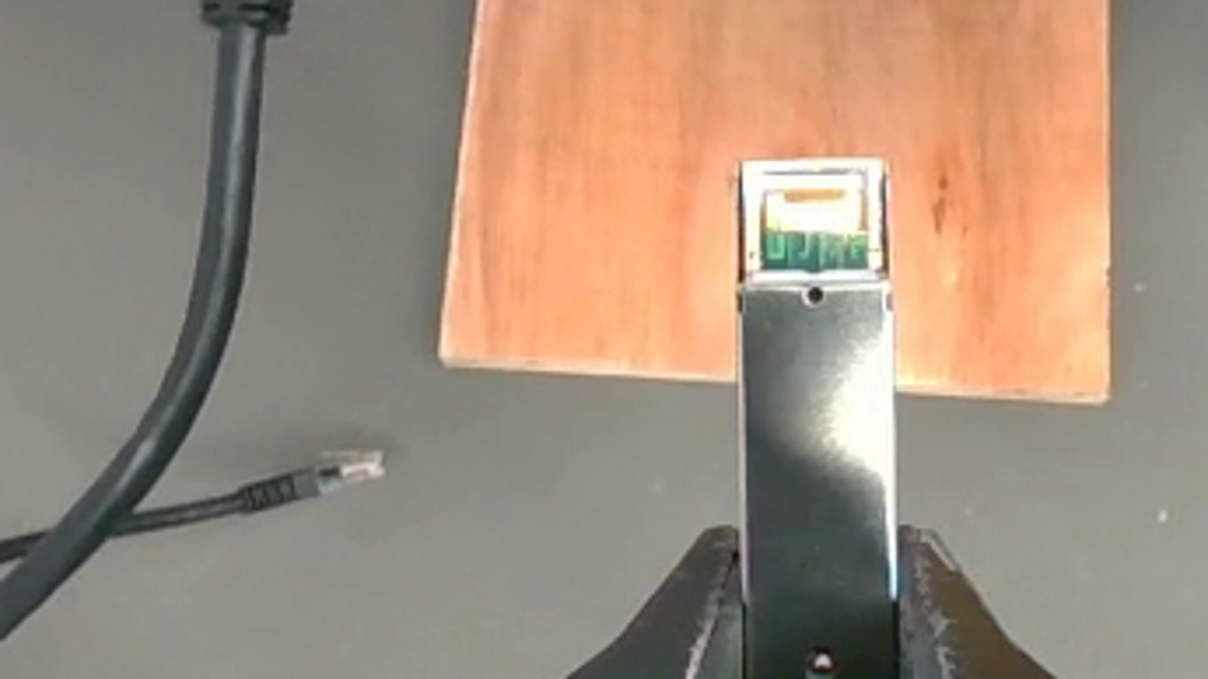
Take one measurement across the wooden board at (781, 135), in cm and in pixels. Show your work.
Real size: about 22.1 cm
Edges: (468, 117), (1108, 155)
Size in the image = sqrt((1108 - 468)^2 + (155 - 117)^2) = 641 px
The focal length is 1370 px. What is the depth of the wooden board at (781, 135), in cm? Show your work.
Distance from the camera = focal length * real size / size in the image = 1370 * 22.1 / 641 = 47.2 cm
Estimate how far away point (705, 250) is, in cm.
45.8
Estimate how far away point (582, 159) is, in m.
0.462
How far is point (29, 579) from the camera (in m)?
0.190
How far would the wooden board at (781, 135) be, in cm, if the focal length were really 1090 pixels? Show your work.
Distance from the camera = focal length * real size / size in the image = 1090 * 22.1 / 641 = 37.6 cm
